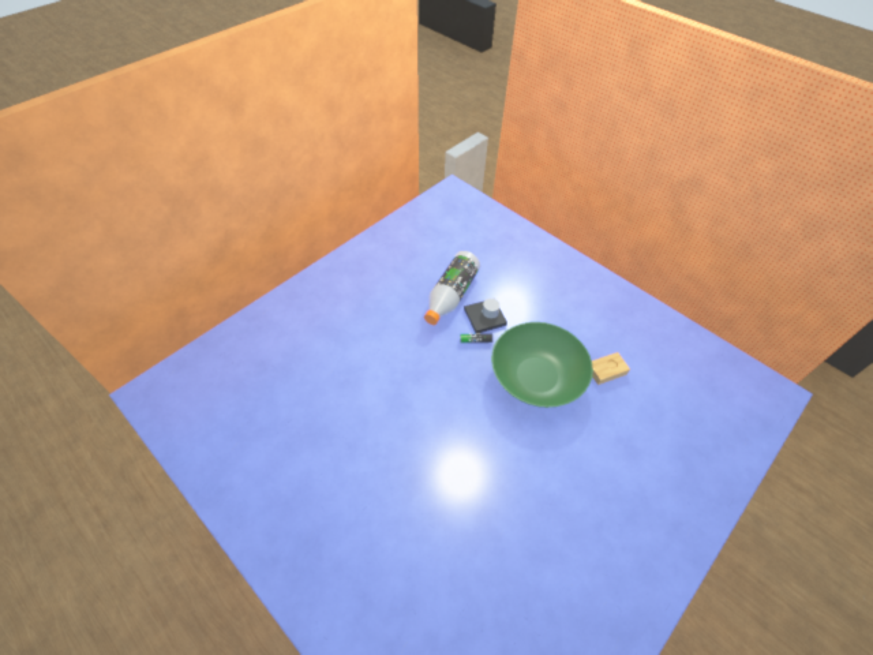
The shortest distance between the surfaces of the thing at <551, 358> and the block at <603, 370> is 2 cm.
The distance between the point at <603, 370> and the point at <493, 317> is 24 cm.
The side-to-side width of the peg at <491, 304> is 3 cm.
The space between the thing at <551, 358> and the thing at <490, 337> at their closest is 3 cm.
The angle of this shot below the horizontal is 53 degrees.
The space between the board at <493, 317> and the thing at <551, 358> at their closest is 5 cm.
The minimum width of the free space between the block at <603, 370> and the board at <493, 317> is 18 cm.
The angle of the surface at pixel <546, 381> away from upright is 90 degrees.
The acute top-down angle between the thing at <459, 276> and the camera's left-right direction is 63 degrees.
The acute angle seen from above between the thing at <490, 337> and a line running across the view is 1 degree.
